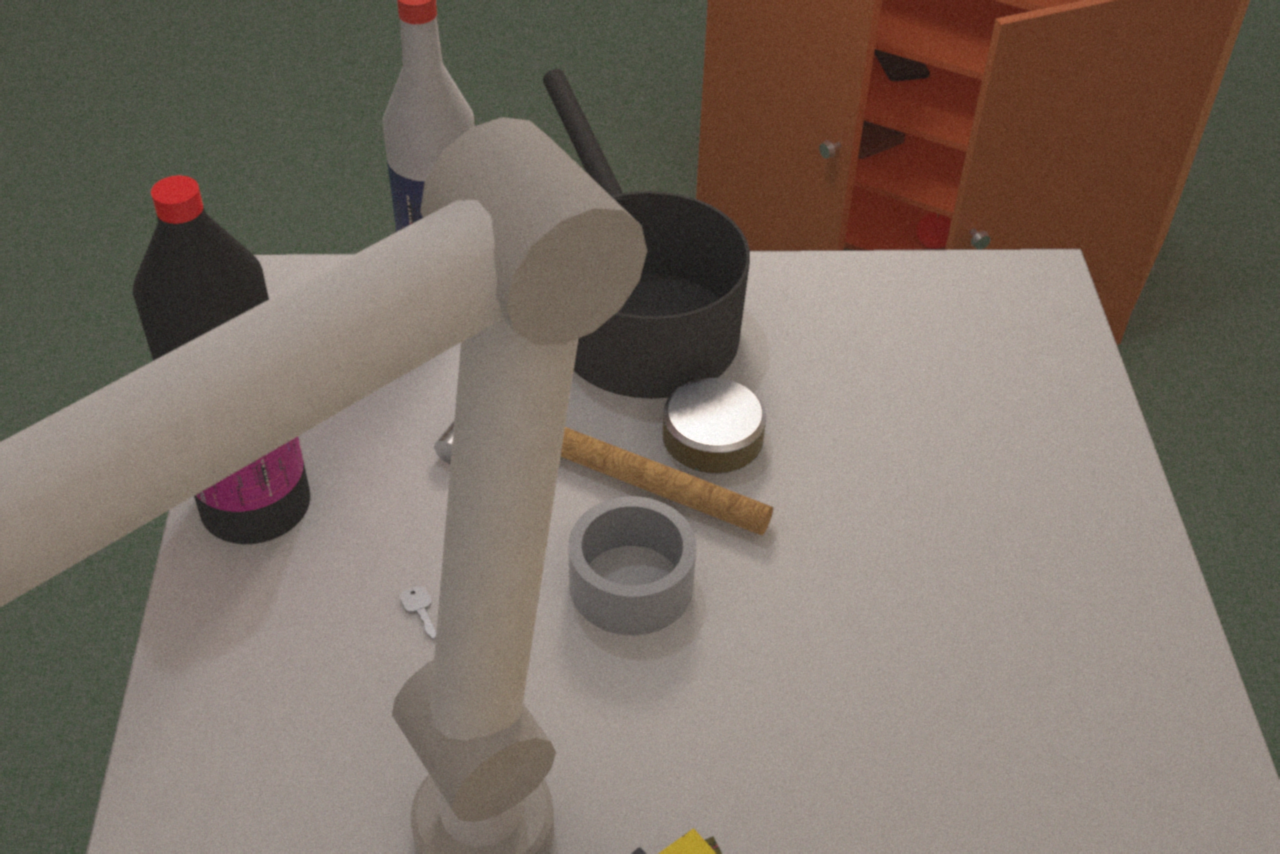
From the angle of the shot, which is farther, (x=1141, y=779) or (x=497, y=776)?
(x=1141, y=779)

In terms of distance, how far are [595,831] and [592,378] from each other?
42.6 centimetres

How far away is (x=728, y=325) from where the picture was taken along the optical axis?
1.257 metres

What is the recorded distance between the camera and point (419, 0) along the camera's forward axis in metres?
1.147

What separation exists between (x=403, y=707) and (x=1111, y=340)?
2.514 ft

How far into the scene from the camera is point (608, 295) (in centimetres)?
65.3

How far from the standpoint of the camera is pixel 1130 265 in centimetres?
227.3

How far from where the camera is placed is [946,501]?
1.202 m

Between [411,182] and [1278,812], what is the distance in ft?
2.680

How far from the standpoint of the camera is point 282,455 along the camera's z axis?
43.85 inches

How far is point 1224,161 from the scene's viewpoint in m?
2.769

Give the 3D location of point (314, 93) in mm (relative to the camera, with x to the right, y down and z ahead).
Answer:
(-630, -645, 2861)

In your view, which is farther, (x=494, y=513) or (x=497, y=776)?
(x=497, y=776)

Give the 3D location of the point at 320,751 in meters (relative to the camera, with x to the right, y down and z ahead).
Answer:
(-0.223, 0.226, 1.031)

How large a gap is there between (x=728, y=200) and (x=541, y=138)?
1.925m

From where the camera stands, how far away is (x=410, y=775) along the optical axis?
1.019m

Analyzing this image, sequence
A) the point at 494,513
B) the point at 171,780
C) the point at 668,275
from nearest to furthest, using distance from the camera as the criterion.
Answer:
the point at 494,513 < the point at 171,780 < the point at 668,275

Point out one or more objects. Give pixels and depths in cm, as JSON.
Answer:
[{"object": "pot", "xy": [668, 284], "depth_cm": 137.4}, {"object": "can", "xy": [713, 426], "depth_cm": 120.6}]
